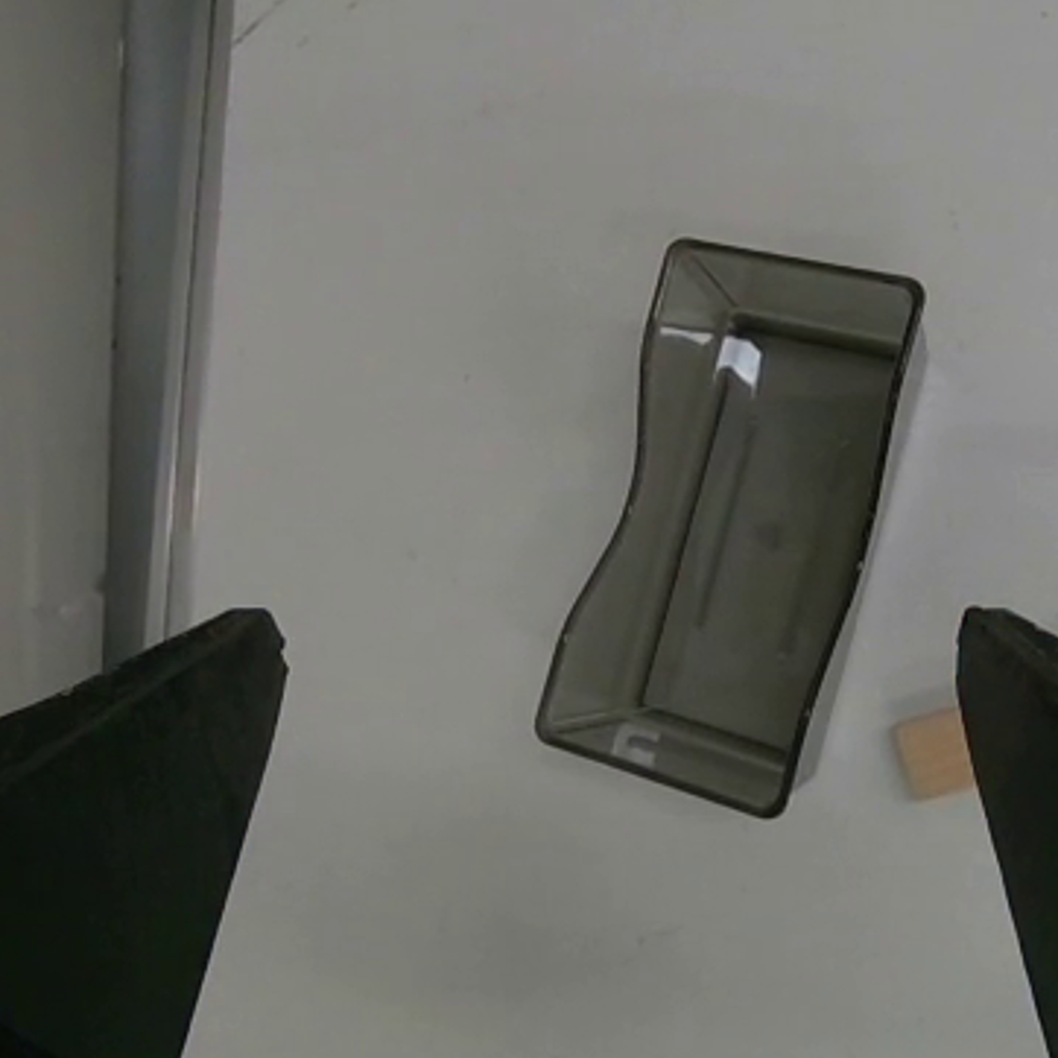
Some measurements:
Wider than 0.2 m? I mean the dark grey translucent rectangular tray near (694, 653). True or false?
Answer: false
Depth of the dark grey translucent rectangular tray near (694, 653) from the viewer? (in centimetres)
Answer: roughly 39.9 cm
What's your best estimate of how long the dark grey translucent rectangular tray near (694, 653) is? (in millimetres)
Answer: roughly 176 mm
